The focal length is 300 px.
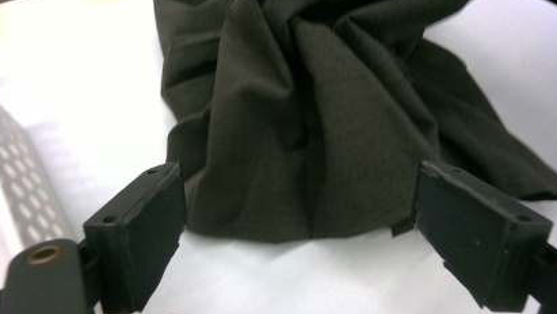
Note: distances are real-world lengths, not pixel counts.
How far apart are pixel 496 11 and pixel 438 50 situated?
17.3 cm

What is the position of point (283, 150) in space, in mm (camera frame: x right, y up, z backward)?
(4, 4, -203)

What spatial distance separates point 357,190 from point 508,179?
0.114m

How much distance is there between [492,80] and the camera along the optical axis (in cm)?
31.5

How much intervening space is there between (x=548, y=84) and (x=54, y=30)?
1.729ft

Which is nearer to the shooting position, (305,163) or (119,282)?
(119,282)

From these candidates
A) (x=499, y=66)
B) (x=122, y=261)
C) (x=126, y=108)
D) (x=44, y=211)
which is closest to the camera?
(x=122, y=261)

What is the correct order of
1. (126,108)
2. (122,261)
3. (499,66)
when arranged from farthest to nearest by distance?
(499,66), (126,108), (122,261)

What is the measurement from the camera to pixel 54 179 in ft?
0.720

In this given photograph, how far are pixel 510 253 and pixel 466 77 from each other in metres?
0.273

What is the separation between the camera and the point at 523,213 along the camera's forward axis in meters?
0.066

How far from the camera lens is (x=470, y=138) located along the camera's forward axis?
0.218m

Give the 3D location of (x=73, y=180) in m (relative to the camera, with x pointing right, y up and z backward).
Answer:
(-0.155, -0.018, -0.220)

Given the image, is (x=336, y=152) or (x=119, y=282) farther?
(x=336, y=152)

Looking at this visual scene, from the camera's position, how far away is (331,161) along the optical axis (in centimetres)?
18.4

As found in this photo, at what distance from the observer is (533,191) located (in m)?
0.195

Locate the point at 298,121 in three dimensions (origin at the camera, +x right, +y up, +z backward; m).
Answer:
(0.014, 0.024, -0.201)

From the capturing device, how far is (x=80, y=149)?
234mm

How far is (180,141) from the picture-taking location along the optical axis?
214mm

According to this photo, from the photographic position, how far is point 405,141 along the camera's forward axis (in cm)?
17.7

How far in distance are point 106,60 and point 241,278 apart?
0.246 meters

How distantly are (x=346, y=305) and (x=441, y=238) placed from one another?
12.9cm

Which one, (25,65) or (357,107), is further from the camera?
(25,65)
